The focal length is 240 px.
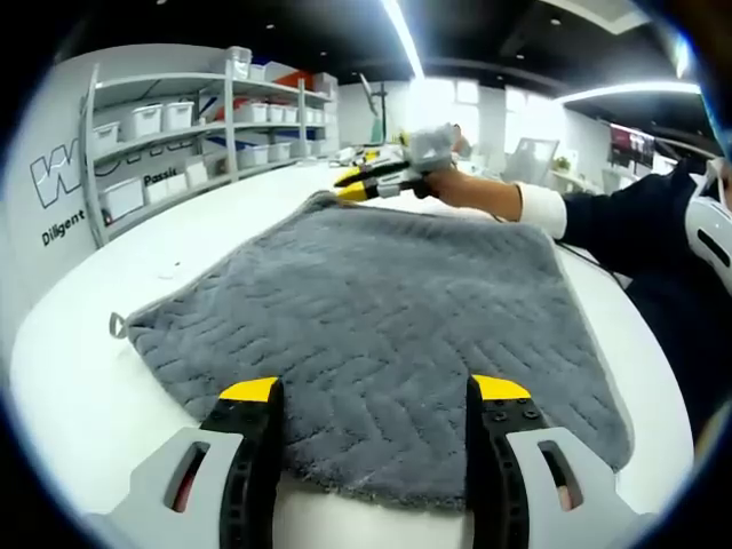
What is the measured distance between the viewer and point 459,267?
0.22 m

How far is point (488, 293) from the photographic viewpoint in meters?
0.19

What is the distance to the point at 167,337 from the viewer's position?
14.0 centimetres

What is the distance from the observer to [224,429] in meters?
0.06

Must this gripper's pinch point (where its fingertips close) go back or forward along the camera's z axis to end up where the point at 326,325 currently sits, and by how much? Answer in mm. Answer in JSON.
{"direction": "forward", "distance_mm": 41}

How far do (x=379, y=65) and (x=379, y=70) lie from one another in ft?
0.92

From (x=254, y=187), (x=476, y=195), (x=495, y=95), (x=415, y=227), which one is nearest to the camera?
(x=415, y=227)

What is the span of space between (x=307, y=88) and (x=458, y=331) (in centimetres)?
523.5

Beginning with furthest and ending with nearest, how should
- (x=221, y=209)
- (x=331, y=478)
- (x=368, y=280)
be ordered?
(x=221, y=209) > (x=368, y=280) > (x=331, y=478)

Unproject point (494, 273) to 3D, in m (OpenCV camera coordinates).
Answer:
(0.119, 0.001, 0.212)

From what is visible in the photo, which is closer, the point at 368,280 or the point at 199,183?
the point at 368,280

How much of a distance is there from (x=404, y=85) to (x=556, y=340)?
6403mm

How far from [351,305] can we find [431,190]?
0.789 ft

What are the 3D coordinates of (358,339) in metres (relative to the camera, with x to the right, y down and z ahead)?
(-0.008, 0.043, 0.154)

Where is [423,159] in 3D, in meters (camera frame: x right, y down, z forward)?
(0.073, -0.156, 0.302)

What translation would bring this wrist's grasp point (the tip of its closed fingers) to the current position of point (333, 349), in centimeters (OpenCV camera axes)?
(-2.1, -0.2, 2.3)

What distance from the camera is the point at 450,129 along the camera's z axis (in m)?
0.27

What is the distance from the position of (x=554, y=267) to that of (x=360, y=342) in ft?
0.68

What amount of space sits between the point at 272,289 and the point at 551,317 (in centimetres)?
23.7

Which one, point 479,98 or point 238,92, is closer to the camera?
point 238,92

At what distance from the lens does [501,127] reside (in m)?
4.48

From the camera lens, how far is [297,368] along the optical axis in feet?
0.43

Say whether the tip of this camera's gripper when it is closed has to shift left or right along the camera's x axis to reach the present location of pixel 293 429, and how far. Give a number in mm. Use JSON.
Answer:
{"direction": "left", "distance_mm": 36}

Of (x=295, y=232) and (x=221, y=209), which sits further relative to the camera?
(x=221, y=209)

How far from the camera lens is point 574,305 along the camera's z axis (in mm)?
160

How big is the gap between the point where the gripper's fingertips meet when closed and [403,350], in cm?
3.2

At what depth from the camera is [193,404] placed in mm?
100
